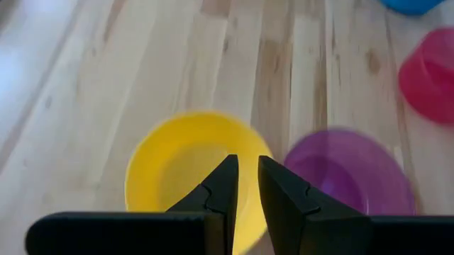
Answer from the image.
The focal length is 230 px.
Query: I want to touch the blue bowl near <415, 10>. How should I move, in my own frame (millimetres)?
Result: right: 254, then up: 105, then forward: 267
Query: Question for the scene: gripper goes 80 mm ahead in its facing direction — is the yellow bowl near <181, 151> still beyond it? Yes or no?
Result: Yes
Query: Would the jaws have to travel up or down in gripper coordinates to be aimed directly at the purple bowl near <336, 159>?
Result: down
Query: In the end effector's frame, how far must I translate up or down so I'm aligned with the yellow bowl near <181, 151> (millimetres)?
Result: down: 40
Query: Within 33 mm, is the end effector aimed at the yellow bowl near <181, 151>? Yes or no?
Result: No
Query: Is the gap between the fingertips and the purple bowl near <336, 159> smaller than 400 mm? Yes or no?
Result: Yes
